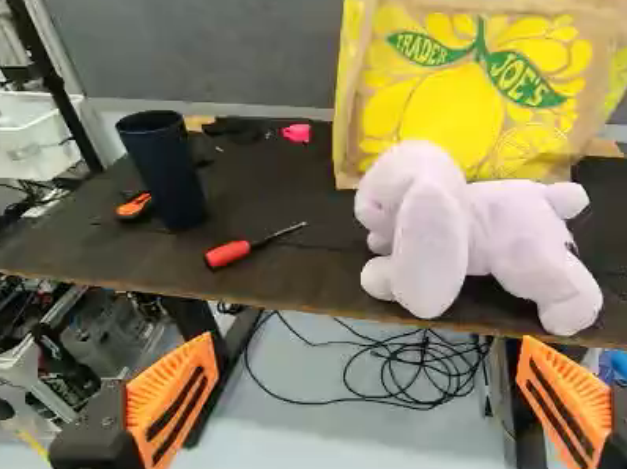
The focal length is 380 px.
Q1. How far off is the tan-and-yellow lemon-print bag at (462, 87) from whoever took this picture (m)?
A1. Approx. 0.613 metres.

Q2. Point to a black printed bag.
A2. Not in the image.

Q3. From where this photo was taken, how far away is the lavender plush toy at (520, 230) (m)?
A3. Approx. 0.383 metres.

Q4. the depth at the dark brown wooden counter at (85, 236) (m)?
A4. Approx. 0.663 metres.

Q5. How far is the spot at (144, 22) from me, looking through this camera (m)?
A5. Approx. 0.968 metres.

